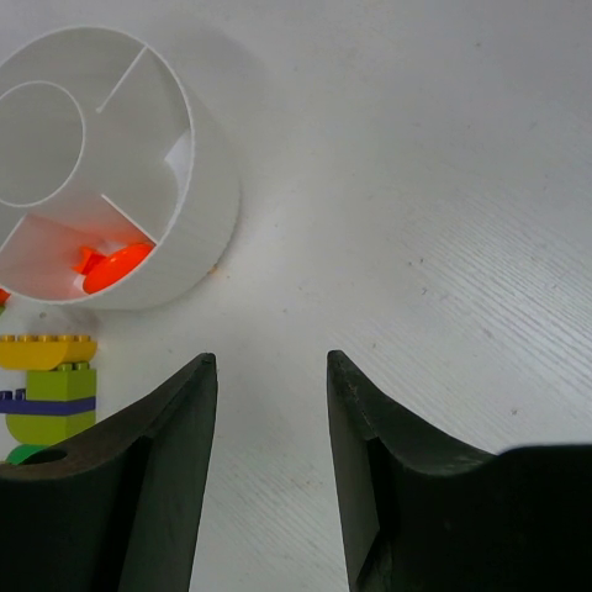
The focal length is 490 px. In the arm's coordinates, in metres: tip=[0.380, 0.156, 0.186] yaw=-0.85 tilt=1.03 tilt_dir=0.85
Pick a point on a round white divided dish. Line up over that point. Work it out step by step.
Round white divided dish: pixel (86, 148)
Going straight down, the gripper lands at: (338, 366)
Error right in the image ≈ -0.096 m
Error up in the image ≈ 0.099 m
Image right, in the arm's axes = (cos(yaw), sin(yaw)) = (cos(-0.85), sin(-0.85)) = (0.660, -0.751)
Image up, in the arm's axes = (-sin(yaw), cos(yaw)) = (0.751, 0.660)
Move = error right * image right + error up * image up = -0.096 * (0.660, -0.751) + 0.099 * (0.751, 0.660) = (0.011, 0.137) m
New position = tip + move = (0.380, 0.156) + (0.011, 0.137) = (0.391, 0.293) m
Length of the move = sqrt(0.011^2 + 0.137^2) = 0.137 m
Lined up before the move (within 0.02 m)? 0.137 >= 0.02, so no
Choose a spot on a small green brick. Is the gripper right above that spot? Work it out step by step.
Small green brick: pixel (73, 381)
Going straight down, the gripper lands at: (338, 366)
Error right in the image ≈ -0.172 m
Error up in the image ≈ -0.008 m
Image right, in the arm's axes = (cos(yaw), sin(yaw)) = (cos(-0.85), sin(-0.85)) = (0.660, -0.751)
Image up, in the arm's axes = (-sin(yaw), cos(yaw)) = (0.751, 0.660)
Move = error right * image right + error up * image up = -0.172 * (0.660, -0.751) + (-0.008) * (0.751, 0.660) = (-0.120, 0.124) m
New position = tip + move = (0.380, 0.156) + (-0.120, 0.124) = (0.260, 0.280) m
Length of the move = sqrt((-0.120)^2 + 0.124^2) = 0.173 m
Lined up (within 0.02 m)? 0.173 >= 0.02, so no
